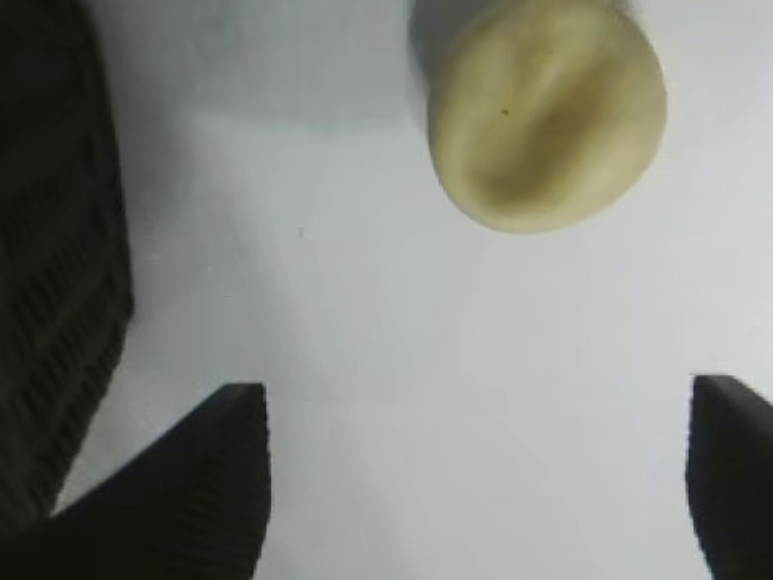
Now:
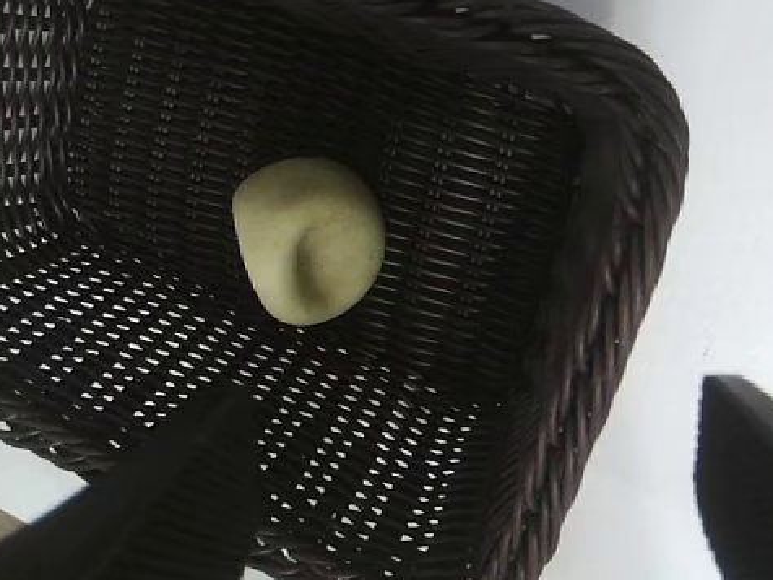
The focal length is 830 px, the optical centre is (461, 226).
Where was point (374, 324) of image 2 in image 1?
out of view
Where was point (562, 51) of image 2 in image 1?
out of view
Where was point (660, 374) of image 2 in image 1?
[249, 271]
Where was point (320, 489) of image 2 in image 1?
out of view
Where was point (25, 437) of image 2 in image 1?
out of view
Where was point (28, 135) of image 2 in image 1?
out of view
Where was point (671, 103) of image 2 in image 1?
out of view
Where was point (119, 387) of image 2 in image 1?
out of view
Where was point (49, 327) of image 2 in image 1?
out of view
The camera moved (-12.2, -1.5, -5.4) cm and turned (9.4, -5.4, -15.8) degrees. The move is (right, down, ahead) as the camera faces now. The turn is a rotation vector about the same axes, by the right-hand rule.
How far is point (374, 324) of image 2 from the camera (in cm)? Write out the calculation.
Match in image 1: out of view, so can't triangulate
Estimated depth ≈ 33.4 cm
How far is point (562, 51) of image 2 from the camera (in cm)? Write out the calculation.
Match in image 1: out of view, so can't triangulate
Estimated depth ≈ 20.1 cm
